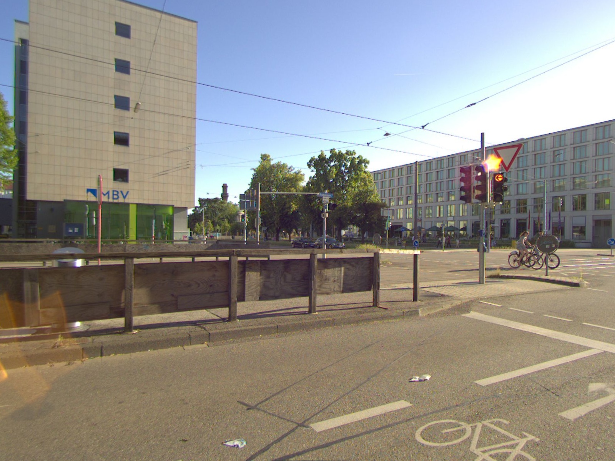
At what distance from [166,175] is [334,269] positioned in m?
34.9

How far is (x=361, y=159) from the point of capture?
223 feet

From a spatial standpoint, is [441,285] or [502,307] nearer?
[502,307]

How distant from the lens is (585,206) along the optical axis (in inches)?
2871

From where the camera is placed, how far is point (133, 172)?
36484 mm

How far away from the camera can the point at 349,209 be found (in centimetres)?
6150

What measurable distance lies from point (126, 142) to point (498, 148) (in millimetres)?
34359

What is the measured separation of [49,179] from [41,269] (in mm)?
34745

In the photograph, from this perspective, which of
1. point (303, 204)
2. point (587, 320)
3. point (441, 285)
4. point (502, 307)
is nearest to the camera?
point (587, 320)

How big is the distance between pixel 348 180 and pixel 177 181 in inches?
1267

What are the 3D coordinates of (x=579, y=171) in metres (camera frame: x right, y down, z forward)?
(53.35, -11.06, 73.80)

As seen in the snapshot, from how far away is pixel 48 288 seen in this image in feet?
15.2

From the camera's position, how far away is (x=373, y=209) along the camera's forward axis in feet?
189

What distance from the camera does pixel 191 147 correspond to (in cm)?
3918

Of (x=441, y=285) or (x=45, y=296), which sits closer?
(x=45, y=296)

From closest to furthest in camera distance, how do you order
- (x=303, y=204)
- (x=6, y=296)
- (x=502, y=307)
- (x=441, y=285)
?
(x=6, y=296) < (x=502, y=307) < (x=441, y=285) < (x=303, y=204)

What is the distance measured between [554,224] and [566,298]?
7512 centimetres

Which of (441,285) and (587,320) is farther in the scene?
(441,285)

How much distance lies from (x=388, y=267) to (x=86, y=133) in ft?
103

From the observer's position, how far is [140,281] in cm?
518

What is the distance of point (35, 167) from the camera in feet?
107

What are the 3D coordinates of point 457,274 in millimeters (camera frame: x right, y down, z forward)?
(5402, 1541, 13605)

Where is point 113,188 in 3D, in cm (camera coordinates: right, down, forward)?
(-1631, -341, 3198)
